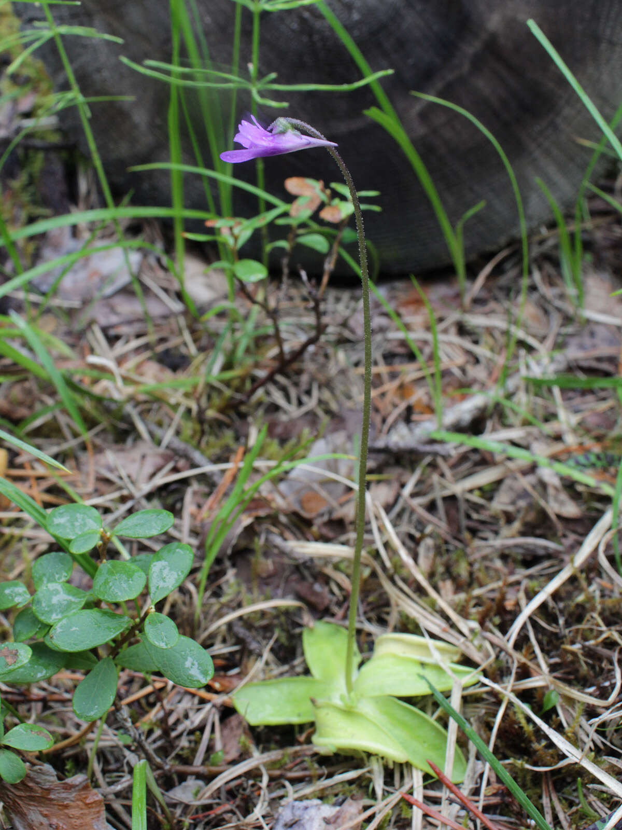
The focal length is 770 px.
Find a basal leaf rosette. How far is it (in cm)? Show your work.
Pixel: (367, 697)
Edge pixels: (235, 692), (472, 682)
Apparent size = √((472 − 235)² + (692 − 682)²) = 237 px
Physical size ≈ 5.8 cm
Distance from the camera = focal length × physical size / apparent size = 770 × 5.8 / 237 = 18.8 cm
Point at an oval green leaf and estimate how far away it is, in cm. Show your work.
Pixel: (406, 676)
Edge pixels: (354, 680), (476, 675)
Apparent size = √((476 − 354)² + (680 − 675)²) = 122 px
Physical size ≈ 3.0 cm
Distance from the camera = focal length × physical size / apparent size = 770 × 3.0 / 122 = 18.9 cm
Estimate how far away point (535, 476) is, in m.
0.240
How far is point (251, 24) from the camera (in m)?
0.256
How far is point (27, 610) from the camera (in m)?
0.161
